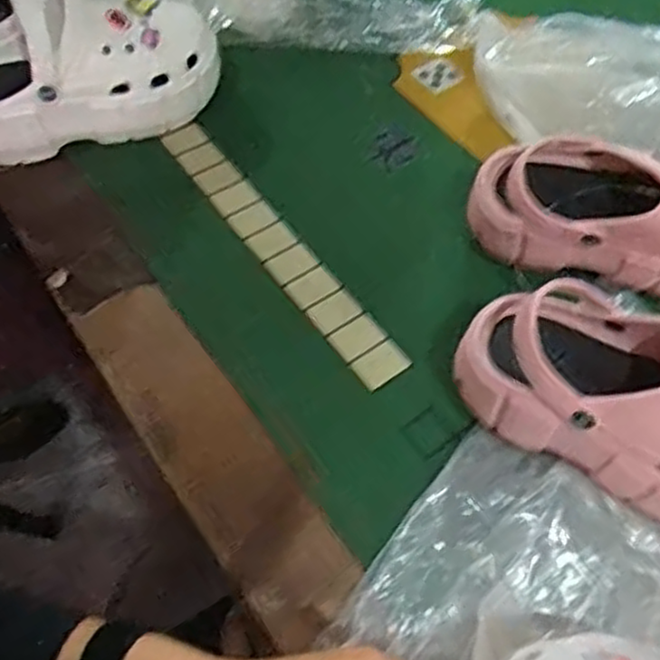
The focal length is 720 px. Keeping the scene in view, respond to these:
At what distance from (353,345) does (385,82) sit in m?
0.32

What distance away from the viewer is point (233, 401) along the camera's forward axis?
55.2 centimetres

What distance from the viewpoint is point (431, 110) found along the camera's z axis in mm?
719

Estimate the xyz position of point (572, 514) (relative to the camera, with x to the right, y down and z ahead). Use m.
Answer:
(0.169, 0.128, 0.505)

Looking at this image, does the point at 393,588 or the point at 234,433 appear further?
the point at 234,433

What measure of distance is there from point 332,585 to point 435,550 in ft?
0.23

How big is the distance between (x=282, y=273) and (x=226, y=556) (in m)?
0.23

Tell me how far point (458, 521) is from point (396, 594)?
64 millimetres

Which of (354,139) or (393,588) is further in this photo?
(354,139)

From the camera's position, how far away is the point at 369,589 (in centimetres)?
47.4

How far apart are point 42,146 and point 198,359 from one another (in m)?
0.26

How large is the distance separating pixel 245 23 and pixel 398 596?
579 millimetres

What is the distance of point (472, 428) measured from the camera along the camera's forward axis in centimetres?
53.8

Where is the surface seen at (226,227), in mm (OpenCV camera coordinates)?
(-92, -91, 639)

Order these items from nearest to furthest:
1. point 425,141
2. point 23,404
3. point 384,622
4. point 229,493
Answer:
point 384,622 < point 229,493 < point 425,141 < point 23,404

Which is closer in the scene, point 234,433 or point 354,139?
point 234,433

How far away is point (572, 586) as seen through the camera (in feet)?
1.59

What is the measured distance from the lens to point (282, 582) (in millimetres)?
488

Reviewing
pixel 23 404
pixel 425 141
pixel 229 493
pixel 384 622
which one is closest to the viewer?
pixel 384 622

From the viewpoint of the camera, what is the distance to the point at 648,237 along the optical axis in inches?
21.15

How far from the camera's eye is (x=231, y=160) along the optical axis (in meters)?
0.67

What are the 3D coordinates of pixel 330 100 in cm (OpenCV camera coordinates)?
(0.0, -23.3, 72.0)

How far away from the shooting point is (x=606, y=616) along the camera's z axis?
1.574 ft
